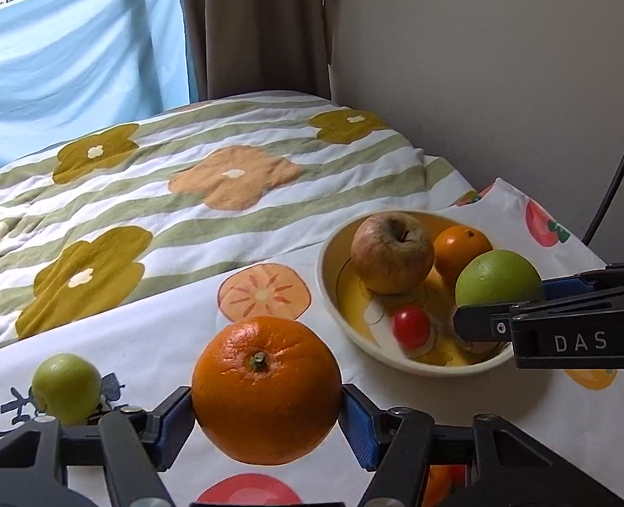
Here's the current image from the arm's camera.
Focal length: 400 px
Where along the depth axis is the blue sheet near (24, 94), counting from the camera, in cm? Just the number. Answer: 109
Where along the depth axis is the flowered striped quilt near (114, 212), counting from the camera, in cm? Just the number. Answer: 77
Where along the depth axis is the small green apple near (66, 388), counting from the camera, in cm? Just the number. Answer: 23
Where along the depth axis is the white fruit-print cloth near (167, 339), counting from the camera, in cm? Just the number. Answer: 32
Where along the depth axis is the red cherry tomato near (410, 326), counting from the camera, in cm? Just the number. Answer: 30
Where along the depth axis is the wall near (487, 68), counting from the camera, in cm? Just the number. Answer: 88
